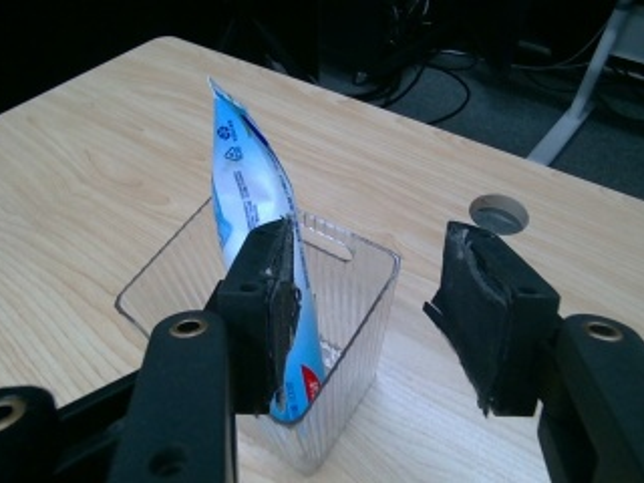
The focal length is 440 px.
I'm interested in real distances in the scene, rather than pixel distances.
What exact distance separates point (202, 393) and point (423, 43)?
190.1 centimetres

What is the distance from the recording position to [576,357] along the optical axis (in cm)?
6.3

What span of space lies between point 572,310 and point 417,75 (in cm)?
162.0

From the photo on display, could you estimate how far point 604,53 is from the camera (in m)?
1.311

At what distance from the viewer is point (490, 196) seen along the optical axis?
39.0 cm

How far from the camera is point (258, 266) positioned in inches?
3.32

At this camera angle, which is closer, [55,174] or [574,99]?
[55,174]

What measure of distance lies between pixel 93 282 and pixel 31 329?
0.053 metres

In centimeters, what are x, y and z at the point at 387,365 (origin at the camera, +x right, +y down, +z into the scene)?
(4.4, 8.2, 29.0)

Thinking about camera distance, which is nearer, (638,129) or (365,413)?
(365,413)

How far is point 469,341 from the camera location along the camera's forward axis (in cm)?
8.9

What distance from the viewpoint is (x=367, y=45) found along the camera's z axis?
1.583 m

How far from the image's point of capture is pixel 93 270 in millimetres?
361

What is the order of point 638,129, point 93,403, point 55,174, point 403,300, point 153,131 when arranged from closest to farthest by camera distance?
point 93,403, point 403,300, point 55,174, point 153,131, point 638,129

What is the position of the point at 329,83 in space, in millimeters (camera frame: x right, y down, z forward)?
(29, -618, 1707)

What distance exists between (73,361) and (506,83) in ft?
5.905

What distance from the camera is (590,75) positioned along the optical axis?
1371 millimetres

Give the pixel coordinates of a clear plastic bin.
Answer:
[351,302]
